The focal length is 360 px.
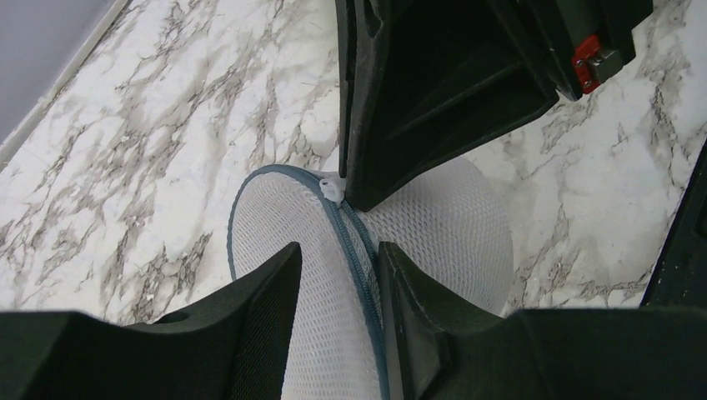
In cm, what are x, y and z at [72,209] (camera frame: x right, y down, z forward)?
(-34.2, 0.6, 42.9)

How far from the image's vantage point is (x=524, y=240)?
31.8cm

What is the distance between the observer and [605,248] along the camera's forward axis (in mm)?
303

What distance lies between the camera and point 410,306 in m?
0.082

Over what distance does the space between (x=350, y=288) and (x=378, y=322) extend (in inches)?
0.66

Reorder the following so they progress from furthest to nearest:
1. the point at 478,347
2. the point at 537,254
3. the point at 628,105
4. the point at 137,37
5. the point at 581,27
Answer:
the point at 137,37 → the point at 628,105 → the point at 537,254 → the point at 581,27 → the point at 478,347

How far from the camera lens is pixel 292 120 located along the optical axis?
40.3 cm

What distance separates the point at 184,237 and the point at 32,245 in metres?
0.205

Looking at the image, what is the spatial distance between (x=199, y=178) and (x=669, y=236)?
0.453m

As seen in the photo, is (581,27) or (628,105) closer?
(581,27)

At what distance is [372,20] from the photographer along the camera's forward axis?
88mm

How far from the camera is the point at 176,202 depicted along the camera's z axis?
0.402 metres

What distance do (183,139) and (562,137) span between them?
1.340 ft

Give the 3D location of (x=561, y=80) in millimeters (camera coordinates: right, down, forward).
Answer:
(58, -35, 102)

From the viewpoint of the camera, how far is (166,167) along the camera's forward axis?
0.419 m

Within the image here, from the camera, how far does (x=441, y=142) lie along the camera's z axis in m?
0.132

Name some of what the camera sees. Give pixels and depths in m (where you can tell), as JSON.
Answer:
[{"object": "round white mesh laundry bag", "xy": [450, 225]}, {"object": "blue zipper", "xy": [348, 233], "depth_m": 0.141}]

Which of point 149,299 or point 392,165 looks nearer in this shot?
point 392,165
